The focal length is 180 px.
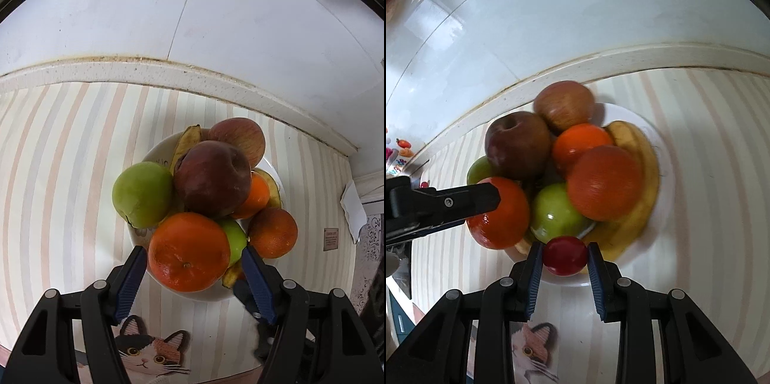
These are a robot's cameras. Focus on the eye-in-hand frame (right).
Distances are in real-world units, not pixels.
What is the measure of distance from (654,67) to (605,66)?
81 millimetres

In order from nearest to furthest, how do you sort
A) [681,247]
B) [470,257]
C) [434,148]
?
[681,247] → [470,257] → [434,148]

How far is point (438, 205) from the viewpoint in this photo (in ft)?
0.229

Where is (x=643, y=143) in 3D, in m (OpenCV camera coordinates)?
(0.061, -0.045, 0.158)

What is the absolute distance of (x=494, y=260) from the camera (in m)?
0.226

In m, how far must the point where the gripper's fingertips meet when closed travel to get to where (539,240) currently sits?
0.043

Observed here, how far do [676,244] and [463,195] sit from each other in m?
0.181

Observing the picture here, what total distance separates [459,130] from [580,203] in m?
0.401

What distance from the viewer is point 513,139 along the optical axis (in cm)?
13.7

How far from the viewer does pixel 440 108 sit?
289 mm

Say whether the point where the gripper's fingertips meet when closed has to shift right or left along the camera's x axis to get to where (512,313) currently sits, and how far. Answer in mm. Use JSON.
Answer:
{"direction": "left", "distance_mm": 17}

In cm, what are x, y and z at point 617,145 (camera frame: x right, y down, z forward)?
(3.9, -4.5, 17.1)

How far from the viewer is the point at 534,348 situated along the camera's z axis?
0.535 ft

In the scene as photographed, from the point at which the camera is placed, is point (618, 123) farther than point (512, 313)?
Yes

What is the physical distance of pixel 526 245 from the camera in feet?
0.555

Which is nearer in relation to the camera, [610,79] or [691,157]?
[691,157]

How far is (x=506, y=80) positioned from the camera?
0.874 ft

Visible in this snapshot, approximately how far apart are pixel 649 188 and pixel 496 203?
0.120 metres

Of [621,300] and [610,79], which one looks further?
[610,79]

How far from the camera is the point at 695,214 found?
15.7 centimetres

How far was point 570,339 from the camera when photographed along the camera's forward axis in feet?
0.512

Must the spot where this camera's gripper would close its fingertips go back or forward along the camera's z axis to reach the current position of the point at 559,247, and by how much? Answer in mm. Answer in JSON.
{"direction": "back", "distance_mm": 18}

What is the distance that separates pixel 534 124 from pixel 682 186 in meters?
0.157

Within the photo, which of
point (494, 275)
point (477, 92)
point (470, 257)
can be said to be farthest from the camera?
point (477, 92)

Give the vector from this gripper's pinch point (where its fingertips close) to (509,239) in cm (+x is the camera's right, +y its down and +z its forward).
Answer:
(-4.3, -0.7, 0.1)

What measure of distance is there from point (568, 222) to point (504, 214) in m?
0.053

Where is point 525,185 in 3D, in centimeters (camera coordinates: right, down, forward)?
(-4.9, -0.7, 16.8)
